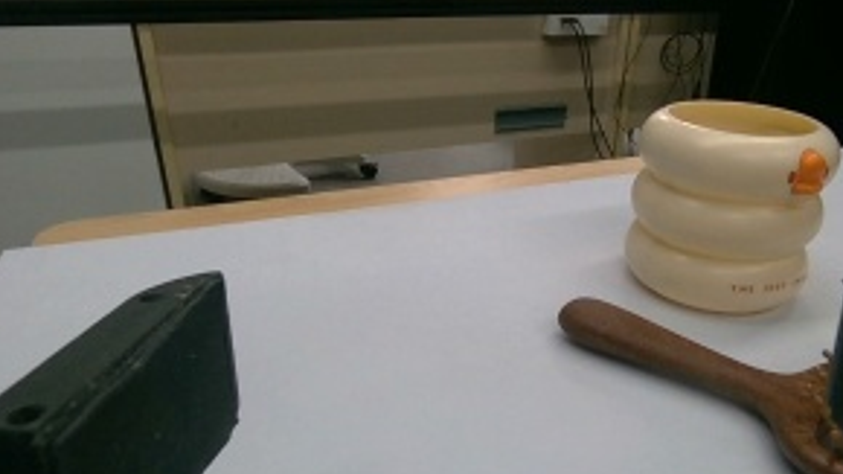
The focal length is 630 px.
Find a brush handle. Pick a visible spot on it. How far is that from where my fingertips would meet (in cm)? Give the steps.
Where the fingertips would meet: pixel (519, 297), depth: about 11.4 cm
Brush handle: pixel (603, 327), depth: about 30.4 cm
Forward = object depth - fingertip depth = 30.4 - 11.4 = 19.0 cm
Right of the fingertips: about 5.6 cm
Down from the fingertips: about 2.7 cm
Total distance = sqrt(forward^2 + right^2 + down^2) = sqrt(19.0^2 + 5.6^2 + 2.7^2) = 20.0 cm
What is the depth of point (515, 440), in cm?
25.6
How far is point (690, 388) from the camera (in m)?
0.289
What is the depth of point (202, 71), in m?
1.323
